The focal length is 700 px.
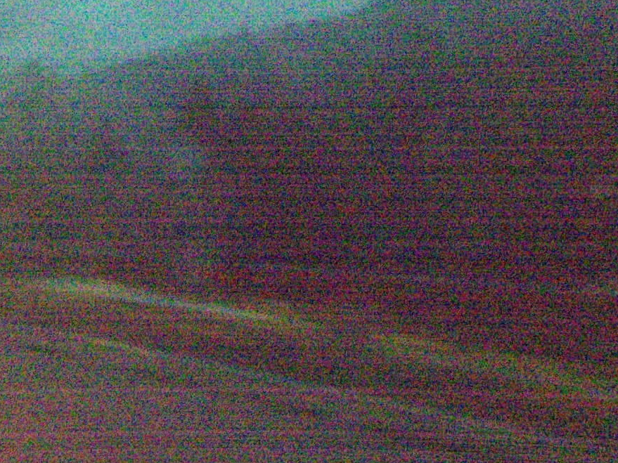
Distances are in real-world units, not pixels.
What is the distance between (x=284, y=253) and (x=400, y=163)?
4.87 metres

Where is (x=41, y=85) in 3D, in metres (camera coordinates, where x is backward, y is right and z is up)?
(-65.77, -26.19, 13.89)

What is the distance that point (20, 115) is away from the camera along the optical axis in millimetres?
65879

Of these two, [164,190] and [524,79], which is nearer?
[524,79]

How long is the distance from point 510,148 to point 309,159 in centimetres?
663

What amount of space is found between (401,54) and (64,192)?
16.9 metres

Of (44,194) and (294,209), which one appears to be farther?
(44,194)

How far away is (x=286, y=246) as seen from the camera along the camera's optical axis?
21986mm

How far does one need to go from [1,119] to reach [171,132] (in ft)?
57.8

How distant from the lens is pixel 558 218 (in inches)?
678

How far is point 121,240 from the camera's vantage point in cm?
2763

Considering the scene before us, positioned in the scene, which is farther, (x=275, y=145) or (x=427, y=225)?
(x=275, y=145)

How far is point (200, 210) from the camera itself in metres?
24.5

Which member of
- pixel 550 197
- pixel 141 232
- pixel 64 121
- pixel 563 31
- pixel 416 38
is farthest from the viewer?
pixel 64 121

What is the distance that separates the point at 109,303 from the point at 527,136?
12.5 meters

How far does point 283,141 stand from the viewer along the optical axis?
23.6m

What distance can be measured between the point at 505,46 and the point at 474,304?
7177mm

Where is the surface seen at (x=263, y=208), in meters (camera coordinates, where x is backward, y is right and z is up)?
(-25.09, -1.67, 0.80)

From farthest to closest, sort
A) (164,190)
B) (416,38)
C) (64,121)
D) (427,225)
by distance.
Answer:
(64,121) → (164,190) → (416,38) → (427,225)

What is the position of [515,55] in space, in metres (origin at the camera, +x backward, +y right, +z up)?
(-20.84, 5.92, 5.00)

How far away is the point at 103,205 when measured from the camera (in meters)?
28.6

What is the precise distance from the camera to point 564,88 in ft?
69.5

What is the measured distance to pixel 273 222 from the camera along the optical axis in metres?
22.8
